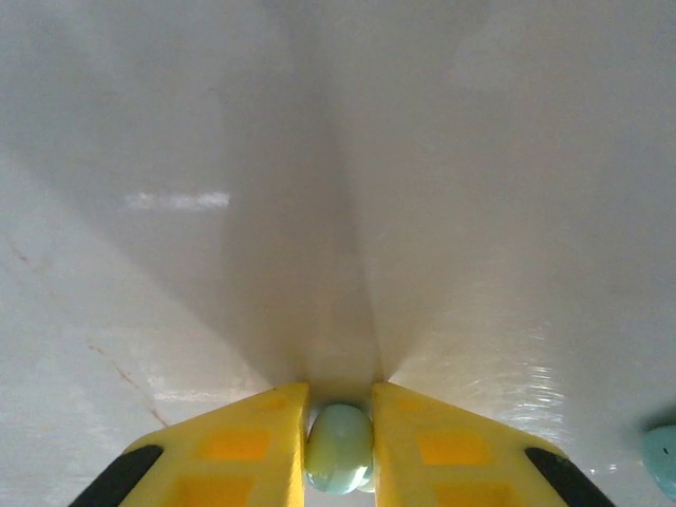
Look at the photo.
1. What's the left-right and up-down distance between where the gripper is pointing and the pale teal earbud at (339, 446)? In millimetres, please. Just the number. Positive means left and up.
1, -1
